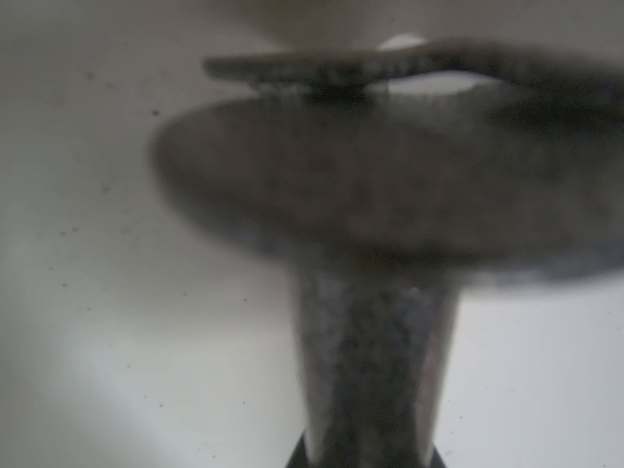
Which is further off, pixel <460, 1> or pixel <97, 247>?

pixel <97, 247>

Which is the more faraway one, pixel <151, 246> or pixel <208, 463>?

pixel <208, 463>

Work out how far pixel <30, 228> is from the camera's viewpoint. A rough figure will do. Say it as you would aloud.

ninety millimetres

Is pixel <584, 36> nearer to the camera than pixel <205, 285>, or the other way round?

pixel <584, 36>

